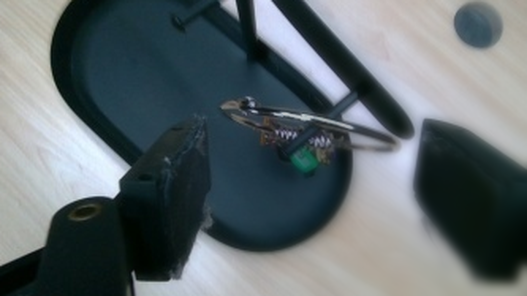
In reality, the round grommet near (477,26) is 5.0 cm wide.
